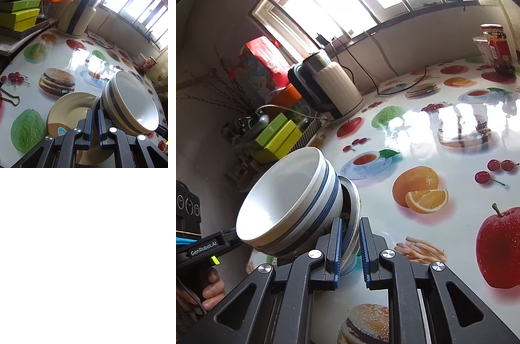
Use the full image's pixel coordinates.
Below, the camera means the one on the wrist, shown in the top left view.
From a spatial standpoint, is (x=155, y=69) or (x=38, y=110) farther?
(x=155, y=69)

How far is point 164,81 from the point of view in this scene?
0.59 metres

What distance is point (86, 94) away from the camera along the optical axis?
20.0 centimetres

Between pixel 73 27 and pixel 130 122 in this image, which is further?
pixel 73 27

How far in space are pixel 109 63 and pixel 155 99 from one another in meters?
0.35

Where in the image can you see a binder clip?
[8,97]

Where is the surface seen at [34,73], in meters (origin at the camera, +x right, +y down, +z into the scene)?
(-0.128, -0.029, 0.214)

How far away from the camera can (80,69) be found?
11.48 inches

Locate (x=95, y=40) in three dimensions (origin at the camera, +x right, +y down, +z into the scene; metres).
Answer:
(0.065, -0.270, 0.515)

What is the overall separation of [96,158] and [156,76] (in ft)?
2.60

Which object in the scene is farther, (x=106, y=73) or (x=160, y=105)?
(x=160, y=105)

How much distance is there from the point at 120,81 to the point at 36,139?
7.23 inches

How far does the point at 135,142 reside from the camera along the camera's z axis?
58mm

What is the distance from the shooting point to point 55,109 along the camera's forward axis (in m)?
0.16

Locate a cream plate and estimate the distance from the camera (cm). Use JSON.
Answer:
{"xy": [71, 107], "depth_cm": 17.7}

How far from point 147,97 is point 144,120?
0.05m

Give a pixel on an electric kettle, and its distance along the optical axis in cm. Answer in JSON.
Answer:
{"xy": [77, 16], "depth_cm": 27.8}

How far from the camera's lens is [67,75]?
25.4cm

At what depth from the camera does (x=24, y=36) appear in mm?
267

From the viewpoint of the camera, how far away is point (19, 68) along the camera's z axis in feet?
0.65
